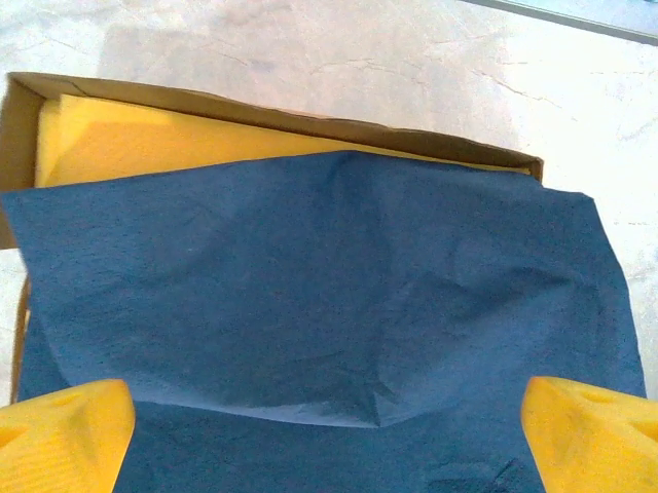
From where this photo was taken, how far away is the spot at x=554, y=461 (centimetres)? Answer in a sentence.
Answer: The camera is separated from the spot at x=554, y=461 by 8.2 cm.
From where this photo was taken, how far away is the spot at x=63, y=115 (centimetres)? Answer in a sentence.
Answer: The camera is separated from the spot at x=63, y=115 by 15.5 cm.
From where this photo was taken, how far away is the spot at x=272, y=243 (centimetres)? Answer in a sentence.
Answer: The camera is separated from the spot at x=272, y=243 by 16.3 cm.
